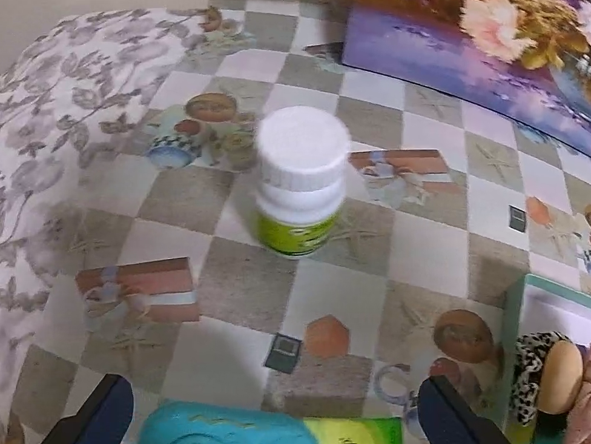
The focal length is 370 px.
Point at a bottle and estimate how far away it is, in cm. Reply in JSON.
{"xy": [303, 145], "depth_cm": 18.2}
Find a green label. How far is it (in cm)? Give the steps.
Location: (292, 241)
Endpoints: (258, 234), (328, 234)
Apparent size = 328 - 258 = 70 px
Actual size ~ 4.5 cm
Depth = focal length * actual size / apparent size = 370 * 4.5 / 70 = 23.8 cm
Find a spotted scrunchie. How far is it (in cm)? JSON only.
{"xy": [534, 345], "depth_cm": 19.4}
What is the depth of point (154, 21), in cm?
40.3
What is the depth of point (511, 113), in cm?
32.8
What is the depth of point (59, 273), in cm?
26.3
